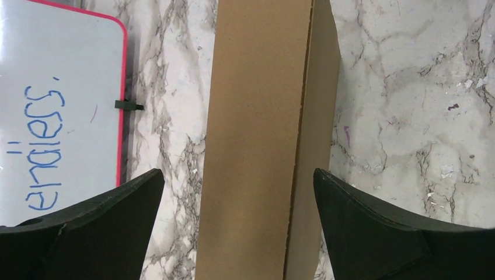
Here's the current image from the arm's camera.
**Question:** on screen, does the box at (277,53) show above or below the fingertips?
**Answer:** above

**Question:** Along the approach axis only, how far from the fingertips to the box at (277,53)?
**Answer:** 4.8 cm

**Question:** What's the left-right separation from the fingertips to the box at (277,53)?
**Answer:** right: 2.3 cm

